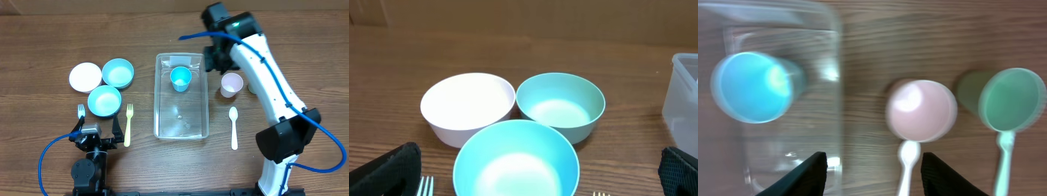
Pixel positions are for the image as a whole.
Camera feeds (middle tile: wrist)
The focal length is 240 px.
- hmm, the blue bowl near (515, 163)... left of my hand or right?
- Left.
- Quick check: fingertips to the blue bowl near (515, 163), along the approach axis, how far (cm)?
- 13.4cm.
